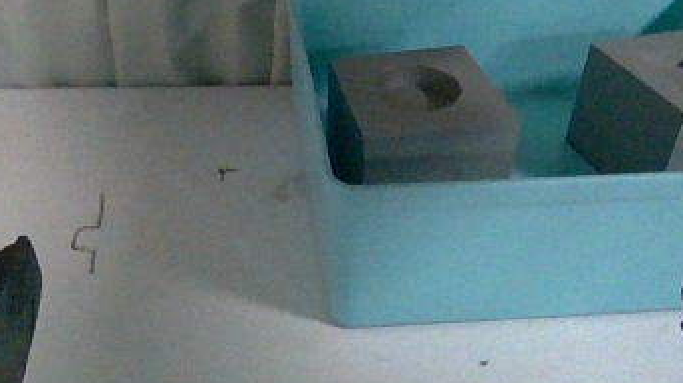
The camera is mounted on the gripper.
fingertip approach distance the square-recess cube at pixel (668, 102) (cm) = 31.2
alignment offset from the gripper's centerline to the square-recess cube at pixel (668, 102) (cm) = 22.0 to the right; 16.7 down
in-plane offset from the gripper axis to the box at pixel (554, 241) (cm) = 13.1 to the right; 19.4 down
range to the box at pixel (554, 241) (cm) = 39.3
